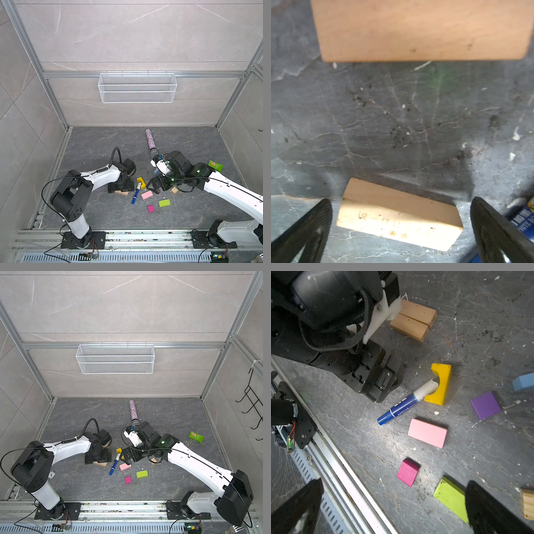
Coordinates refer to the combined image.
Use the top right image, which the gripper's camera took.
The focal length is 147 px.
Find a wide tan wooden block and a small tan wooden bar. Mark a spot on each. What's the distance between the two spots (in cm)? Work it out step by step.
Wide tan wooden block: pixel (424, 29), depth ≈ 5.0 cm
Small tan wooden bar: pixel (399, 218), depth ≈ 8.9 cm
Gap across the image ≈ 8.4 cm
Depth gap = 8.9 − 5.0 = 3.9 cm
Total distance = √(gap across the image² + depth gap²) = √(8.4² + 3.9²) = 9.3 cm
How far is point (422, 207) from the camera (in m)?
0.094
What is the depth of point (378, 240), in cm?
11.8
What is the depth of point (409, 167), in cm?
9.1
